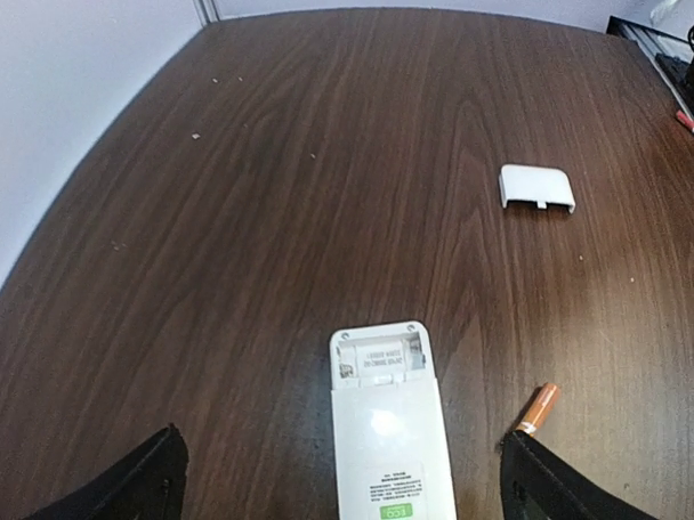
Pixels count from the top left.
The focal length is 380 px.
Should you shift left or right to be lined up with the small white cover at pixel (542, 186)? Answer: Right.
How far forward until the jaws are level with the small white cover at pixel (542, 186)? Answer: 18.9 cm from the fingertips.
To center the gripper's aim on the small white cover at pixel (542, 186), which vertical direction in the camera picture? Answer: Shift up, then it points at the small white cover at pixel (542, 186).
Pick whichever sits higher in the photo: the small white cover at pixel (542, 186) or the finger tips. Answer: The small white cover at pixel (542, 186) is higher in the photo.
